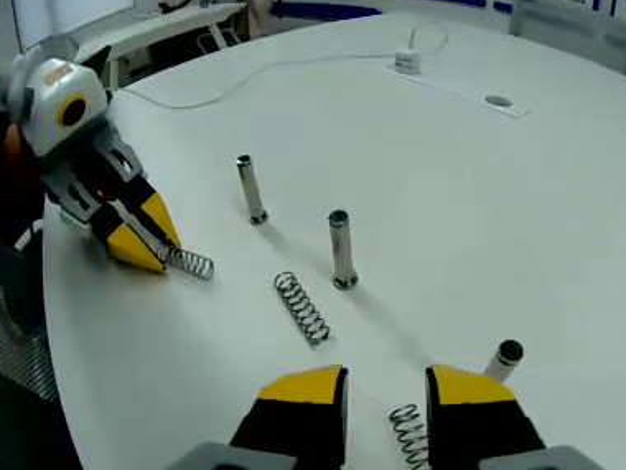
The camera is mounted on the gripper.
[request] Tell me the distance from the camera to pixel (541, 373).
[reply] about 0.160 meters
[request] Tell me the distance from the camera to pixel (313, 342).
[reply] about 0.200 meters
[request] Tell me the distance from the camera to pixel (231, 190).
[reply] about 0.327 meters
[request] Tell me the distance from the camera to pixel (152, 157).
[reply] about 0.401 meters
[request] Tell me the distance from the camera to pixel (300, 55).
[reply] about 0.656 meters
[request] Tell me the distance from the camera to pixel (109, 292).
[reply] about 0.249 meters
